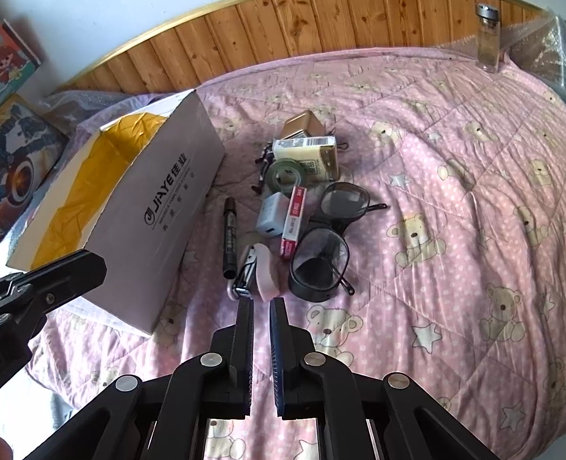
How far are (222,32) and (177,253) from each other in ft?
2.026

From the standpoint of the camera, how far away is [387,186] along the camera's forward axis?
12.24 inches

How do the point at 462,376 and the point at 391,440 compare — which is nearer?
the point at 391,440

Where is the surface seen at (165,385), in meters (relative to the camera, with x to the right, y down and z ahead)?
(-0.033, 0.045, 0.065)

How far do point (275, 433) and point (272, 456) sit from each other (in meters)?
0.022

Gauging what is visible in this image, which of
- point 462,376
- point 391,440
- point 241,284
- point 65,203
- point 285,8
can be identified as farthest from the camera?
point 285,8

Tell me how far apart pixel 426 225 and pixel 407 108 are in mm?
245

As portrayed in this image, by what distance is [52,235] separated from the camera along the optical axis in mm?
338

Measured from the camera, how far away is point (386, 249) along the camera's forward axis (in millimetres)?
260

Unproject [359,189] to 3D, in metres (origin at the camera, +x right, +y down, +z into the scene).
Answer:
(0.091, -0.048, 0.313)

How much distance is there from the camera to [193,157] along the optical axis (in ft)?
1.103

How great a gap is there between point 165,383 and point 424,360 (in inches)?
8.02

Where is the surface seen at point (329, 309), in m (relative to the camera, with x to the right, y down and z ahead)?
(0.043, 0.071, 0.239)

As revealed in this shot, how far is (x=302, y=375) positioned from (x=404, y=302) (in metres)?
0.184

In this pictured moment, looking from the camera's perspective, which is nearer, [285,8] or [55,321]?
[55,321]

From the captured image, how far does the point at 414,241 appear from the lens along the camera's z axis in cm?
25.7

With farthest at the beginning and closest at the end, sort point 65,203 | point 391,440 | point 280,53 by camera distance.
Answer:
point 280,53 > point 65,203 > point 391,440

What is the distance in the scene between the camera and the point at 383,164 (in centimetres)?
33.5

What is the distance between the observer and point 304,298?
0.247 meters

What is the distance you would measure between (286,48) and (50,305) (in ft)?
2.435

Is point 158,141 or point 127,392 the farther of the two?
point 158,141

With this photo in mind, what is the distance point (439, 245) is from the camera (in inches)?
9.72

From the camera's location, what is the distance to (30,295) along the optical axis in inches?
2.96
